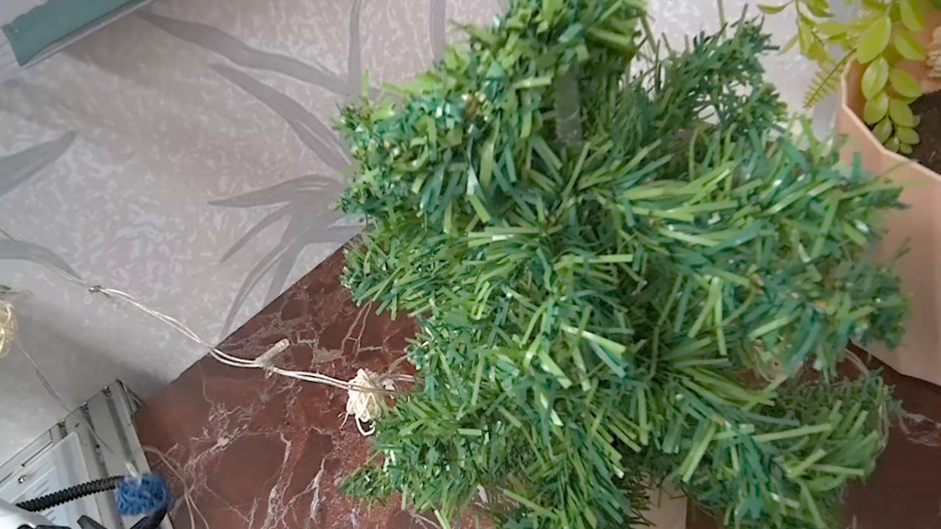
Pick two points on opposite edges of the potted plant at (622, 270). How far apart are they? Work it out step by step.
True size ≈ 20.0 cm
Edge pixels: (353, 291), (869, 251)
Apparent size = √((869 - 353)² + (291 - 251)²) = 518 px
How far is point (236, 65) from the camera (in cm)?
62.1
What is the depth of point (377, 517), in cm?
48.1
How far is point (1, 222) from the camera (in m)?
0.557
